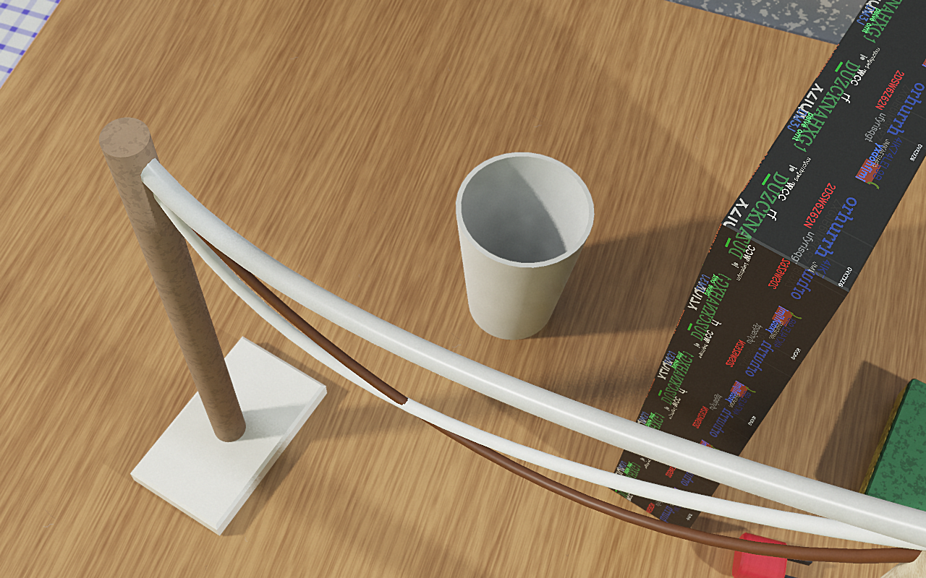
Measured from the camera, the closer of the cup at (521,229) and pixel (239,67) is the cup at (521,229).
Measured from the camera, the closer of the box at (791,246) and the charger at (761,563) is the box.
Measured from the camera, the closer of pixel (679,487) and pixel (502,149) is pixel (679,487).
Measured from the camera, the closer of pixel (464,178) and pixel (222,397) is pixel (222,397).
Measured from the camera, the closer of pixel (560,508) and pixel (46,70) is pixel (560,508).
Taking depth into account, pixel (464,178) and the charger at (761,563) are 335 mm apart.
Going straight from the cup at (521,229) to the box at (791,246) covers 318 mm.
